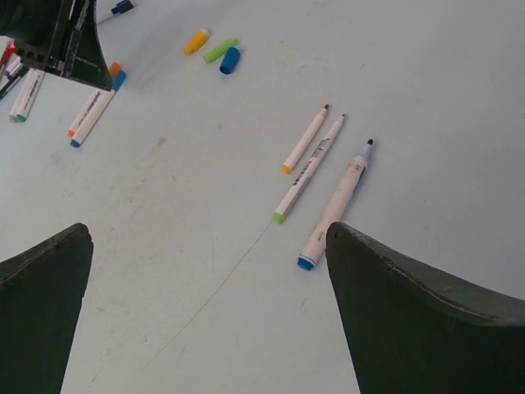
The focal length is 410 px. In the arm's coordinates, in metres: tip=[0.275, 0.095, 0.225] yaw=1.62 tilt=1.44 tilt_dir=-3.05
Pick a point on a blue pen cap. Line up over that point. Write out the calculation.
Blue pen cap: at (231, 55)
Where the gripper would land: (293, 338)
Error right in the picture: about -0.035 m
Error up in the picture: about 0.324 m
Picture right, in the arm's axes = (cos(yaw), sin(yaw)) = (cos(1.62), sin(1.62)) = (-0.049, 0.999)
Picture up, in the arm's axes = (-sin(yaw), cos(yaw)) = (-0.999, -0.049)
Move = error right * picture right + error up * picture up = -0.035 * (-0.049, 0.999) + 0.324 * (-0.999, -0.049) = (-0.322, -0.051) m
Goal = tip + move = (0.275, 0.095) + (-0.322, -0.051) = (-0.047, 0.044) m
Distance to move = sqrt((-0.322)^2 + (-0.051)^2) = 0.326 m
Lined up before the move (within 0.02 m)? 0.326 >= 0.02, so no
